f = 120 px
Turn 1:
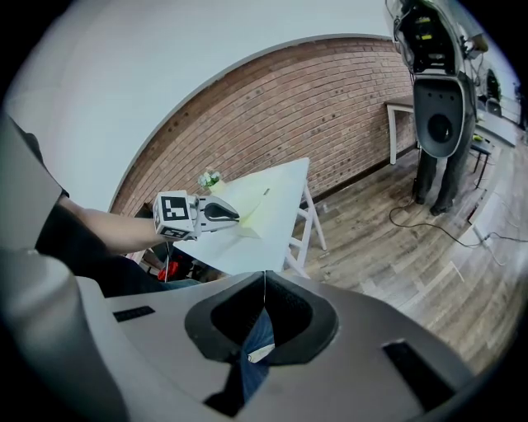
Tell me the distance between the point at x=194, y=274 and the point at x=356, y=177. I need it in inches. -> That's roughly 90.1 inches.
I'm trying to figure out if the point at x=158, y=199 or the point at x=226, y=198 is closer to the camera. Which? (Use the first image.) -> Pretty sure it's the point at x=158, y=199.
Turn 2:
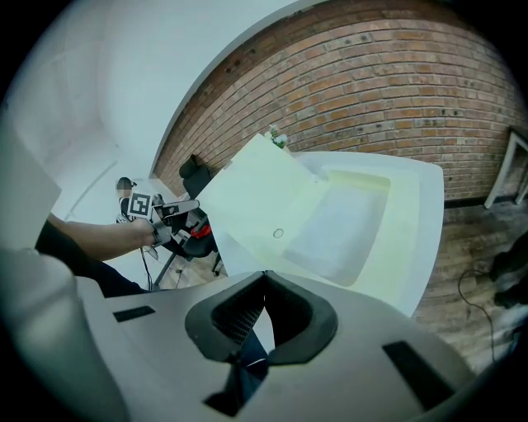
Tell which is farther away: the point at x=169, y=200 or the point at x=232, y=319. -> The point at x=169, y=200 is deeper.
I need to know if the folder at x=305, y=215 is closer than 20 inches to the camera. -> Yes
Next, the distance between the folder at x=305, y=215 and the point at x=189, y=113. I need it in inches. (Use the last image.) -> It's about 48.3 inches.
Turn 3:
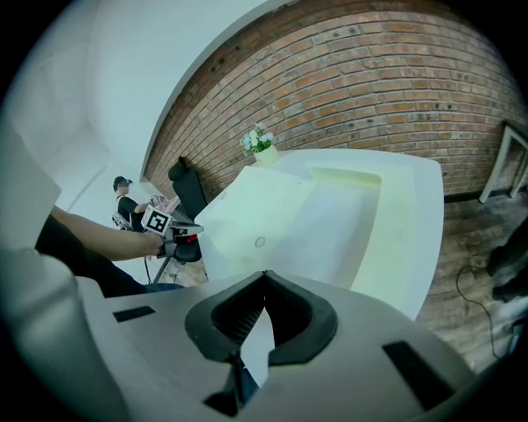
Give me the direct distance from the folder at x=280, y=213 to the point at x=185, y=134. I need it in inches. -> I'd say 44.9 inches.
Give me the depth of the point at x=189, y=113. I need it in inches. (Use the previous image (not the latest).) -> Depth: 31.8 inches.
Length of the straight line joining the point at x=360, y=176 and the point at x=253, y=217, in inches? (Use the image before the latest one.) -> Best guess: 12.4 inches.
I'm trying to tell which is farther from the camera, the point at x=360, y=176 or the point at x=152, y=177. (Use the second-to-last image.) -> The point at x=152, y=177 lies farther out.
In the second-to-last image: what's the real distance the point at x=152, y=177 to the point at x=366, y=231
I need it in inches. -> ~117.2 inches
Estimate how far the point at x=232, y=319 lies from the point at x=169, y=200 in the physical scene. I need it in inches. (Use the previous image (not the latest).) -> Roughly 108.3 inches in a straight line.
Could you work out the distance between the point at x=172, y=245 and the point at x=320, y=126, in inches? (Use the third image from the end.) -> Around 73.3 inches.
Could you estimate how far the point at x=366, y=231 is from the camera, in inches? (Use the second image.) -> Roughly 8.1 inches from the viewpoint.
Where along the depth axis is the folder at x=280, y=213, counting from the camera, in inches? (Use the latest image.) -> I'd estimate 12.9 inches.
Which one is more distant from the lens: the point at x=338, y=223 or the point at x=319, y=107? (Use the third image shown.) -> I'd go with the point at x=319, y=107.
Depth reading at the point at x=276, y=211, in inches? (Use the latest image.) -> I'd say 13.4 inches.
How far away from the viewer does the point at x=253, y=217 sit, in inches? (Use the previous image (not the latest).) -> Its depth is about 14.8 inches.
